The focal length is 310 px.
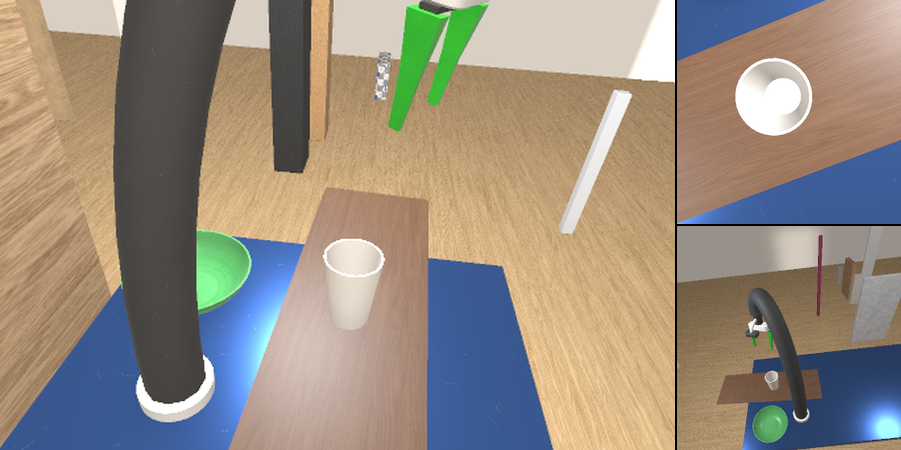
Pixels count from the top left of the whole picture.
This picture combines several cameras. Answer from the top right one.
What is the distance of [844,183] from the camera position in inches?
17.36

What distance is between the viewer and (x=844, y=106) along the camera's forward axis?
434 mm

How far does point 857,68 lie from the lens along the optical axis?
0.430m

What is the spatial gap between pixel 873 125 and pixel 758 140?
6.44 inches

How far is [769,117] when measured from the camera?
0.396 metres

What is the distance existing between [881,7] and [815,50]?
10.8 centimetres

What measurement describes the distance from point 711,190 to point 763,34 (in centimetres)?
23.6

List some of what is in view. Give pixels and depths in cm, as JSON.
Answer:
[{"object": "cup", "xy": [773, 96], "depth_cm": 43.6}]

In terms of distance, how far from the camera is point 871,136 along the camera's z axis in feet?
1.424

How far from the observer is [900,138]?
0.431 m

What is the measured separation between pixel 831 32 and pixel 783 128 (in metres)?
0.169

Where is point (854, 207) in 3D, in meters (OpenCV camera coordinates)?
(0.093, 0.135, 0.442)

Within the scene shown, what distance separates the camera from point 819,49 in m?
0.432

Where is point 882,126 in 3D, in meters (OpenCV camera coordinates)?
(0.131, 0.020, 0.432)

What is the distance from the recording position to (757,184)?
1.474 ft
